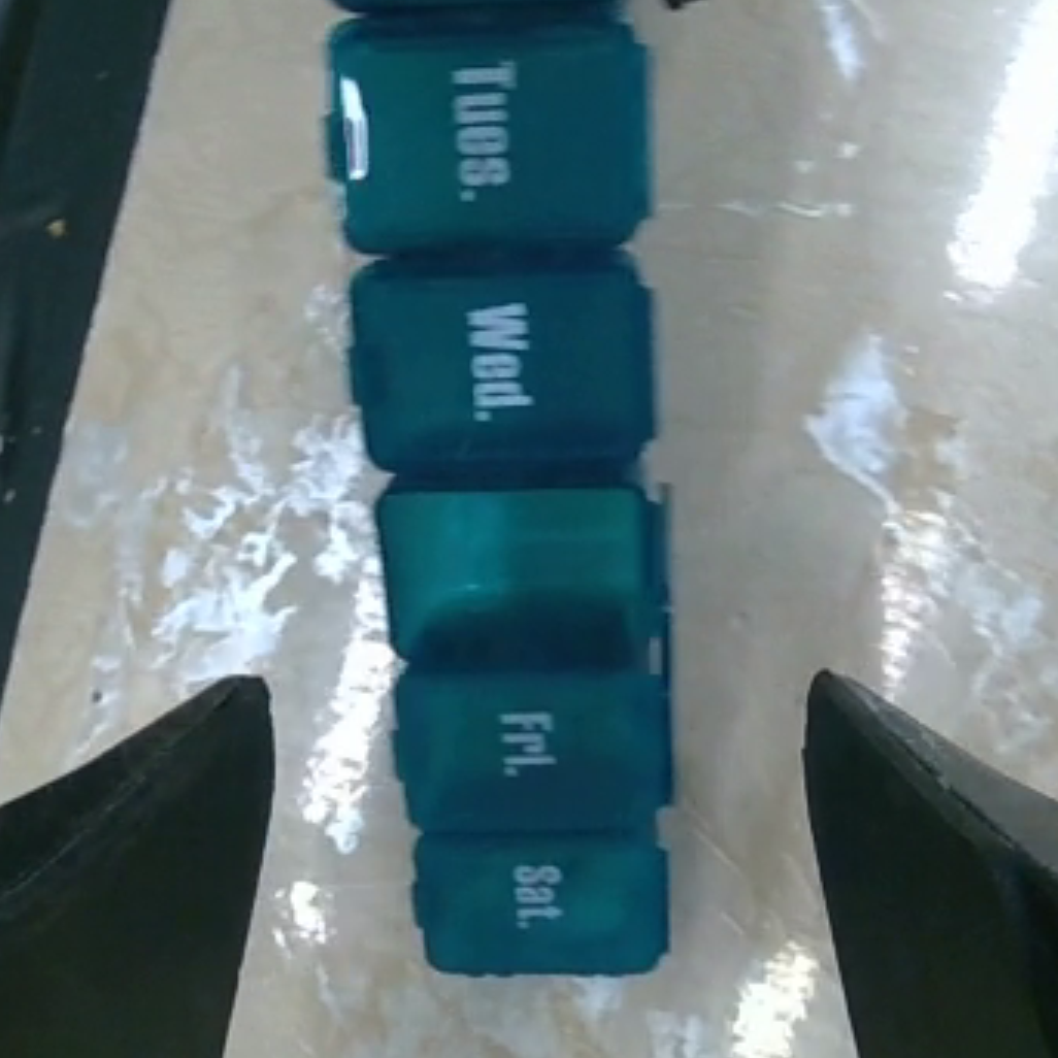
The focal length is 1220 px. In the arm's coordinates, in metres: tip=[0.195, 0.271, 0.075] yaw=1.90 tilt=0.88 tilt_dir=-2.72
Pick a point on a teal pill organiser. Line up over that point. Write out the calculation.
Teal pill organiser: at (484, 128)
Spot straight below the gripper: (557, 681)
Error right in the picture ≈ -0.005 m
Error up in the picture ≈ 0.071 m
Picture right, in the arm's axes = (cos(yaw), sin(yaw)) = (cos(1.90), sin(1.90)) = (-0.323, 0.946)
Picture up, in the arm's axes = (-sin(yaw), cos(yaw)) = (-0.946, -0.323)
Move = error right × picture right + error up × picture up = -0.005 × (-0.323, 0.946) + 0.071 × (-0.946, -0.323) = (-0.066, -0.028) m
Target = tip + move = (0.195, 0.271) + (-0.066, -0.028) = (0.129, 0.243) m
Distance to move = √((-0.066)² + (-0.028)²) = 0.072 m
Lined up before moving (within 0.02 m)? 0.072 ≥ 0.02, so no
